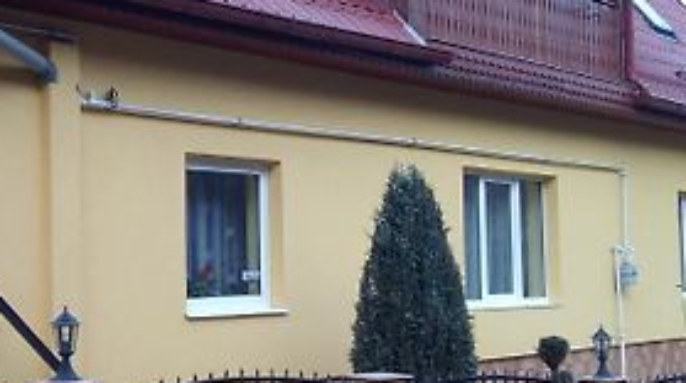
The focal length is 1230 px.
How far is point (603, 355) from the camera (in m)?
9.000
